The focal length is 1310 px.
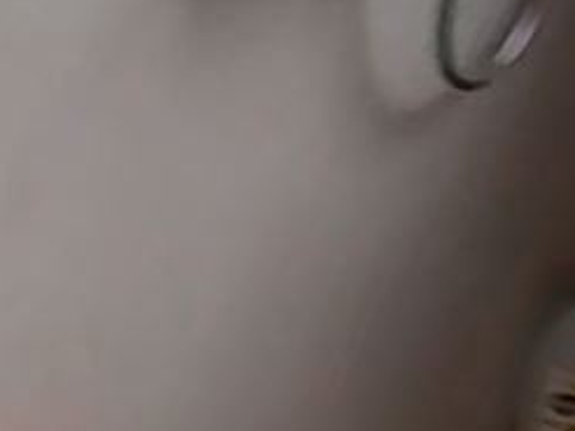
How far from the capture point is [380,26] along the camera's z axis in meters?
1.074

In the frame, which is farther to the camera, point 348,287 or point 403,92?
point 348,287

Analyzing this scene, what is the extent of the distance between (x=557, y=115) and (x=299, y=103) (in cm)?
50.5

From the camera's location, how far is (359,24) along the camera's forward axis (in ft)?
3.469

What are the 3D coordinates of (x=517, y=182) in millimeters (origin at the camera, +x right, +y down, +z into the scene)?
(271, -39, 1567)

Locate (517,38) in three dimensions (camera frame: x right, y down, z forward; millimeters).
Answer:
(230, -177, 1321)

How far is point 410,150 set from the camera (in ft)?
4.327

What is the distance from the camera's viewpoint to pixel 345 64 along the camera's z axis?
3.584 ft

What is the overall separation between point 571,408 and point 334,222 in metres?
0.655

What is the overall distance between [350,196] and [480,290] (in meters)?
0.450

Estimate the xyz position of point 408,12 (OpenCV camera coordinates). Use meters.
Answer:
(0.101, -0.169, 1.092)

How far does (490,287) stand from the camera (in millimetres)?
1682

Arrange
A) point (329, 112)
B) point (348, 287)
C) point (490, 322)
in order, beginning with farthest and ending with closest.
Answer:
point (490, 322), point (348, 287), point (329, 112)

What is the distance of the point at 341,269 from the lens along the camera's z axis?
1349 millimetres

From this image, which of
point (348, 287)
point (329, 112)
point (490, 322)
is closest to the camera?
point (329, 112)

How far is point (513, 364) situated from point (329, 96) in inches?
30.75

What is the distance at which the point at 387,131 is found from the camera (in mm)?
1241

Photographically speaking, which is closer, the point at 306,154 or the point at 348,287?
the point at 306,154

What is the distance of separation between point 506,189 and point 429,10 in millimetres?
483

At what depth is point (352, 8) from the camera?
3.416 ft

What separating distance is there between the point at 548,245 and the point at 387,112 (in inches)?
21.77

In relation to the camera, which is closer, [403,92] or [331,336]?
[403,92]

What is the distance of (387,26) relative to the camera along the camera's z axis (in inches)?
42.63
